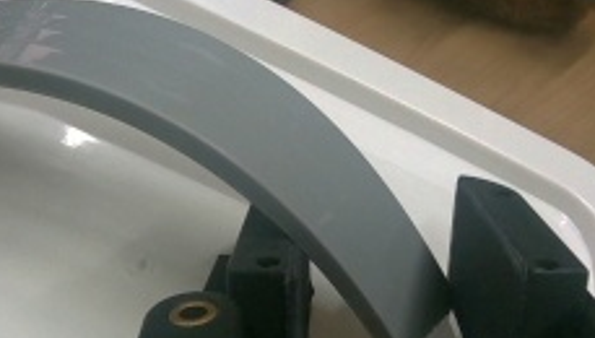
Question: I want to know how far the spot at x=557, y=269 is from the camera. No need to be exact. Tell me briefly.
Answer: Approximately 7 cm.

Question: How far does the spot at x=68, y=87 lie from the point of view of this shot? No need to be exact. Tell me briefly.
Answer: 8 cm, roughly.

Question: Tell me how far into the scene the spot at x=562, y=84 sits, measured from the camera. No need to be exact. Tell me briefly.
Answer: Close to 44 cm.

